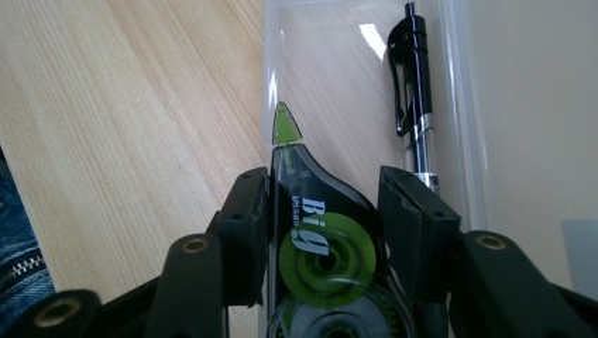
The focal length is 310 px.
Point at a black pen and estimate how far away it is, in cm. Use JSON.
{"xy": [408, 44], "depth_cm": 12.7}
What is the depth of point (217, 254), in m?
0.061
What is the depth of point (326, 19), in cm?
14.6
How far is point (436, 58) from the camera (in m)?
0.135
